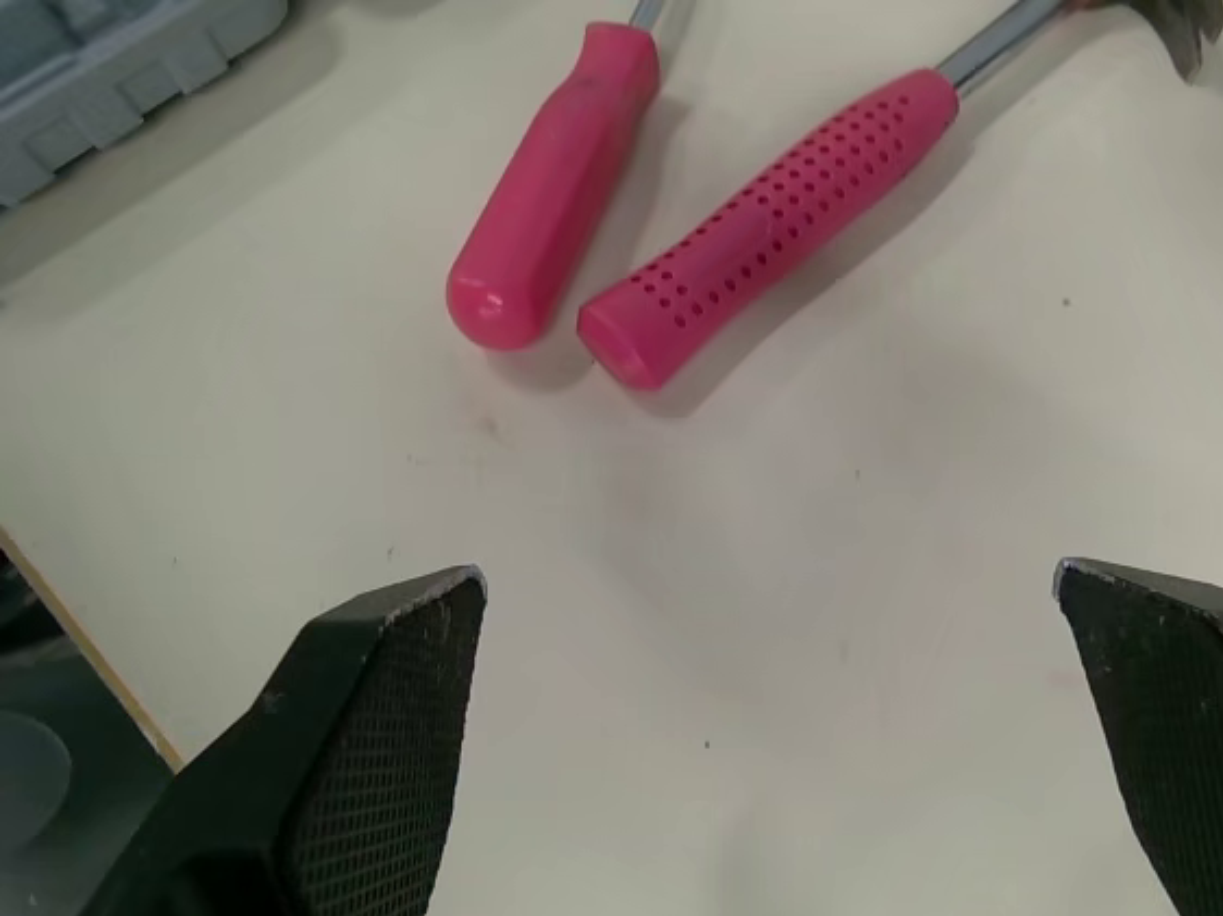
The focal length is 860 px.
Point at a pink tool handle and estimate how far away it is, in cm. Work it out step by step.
Position in the image: (514, 266)
Opposite edges: (510, 162), (602, 208)
Size in pixels = sqrt((602 - 510)**2 + (208 - 162)**2) = 103 px
True size ~ 2.1 cm
Depth = focal length * true size / size in pixels = 860 * 2.1 / 103 = 17.5 cm
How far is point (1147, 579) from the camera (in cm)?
8.8
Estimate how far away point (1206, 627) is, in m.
0.072
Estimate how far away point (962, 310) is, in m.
0.180
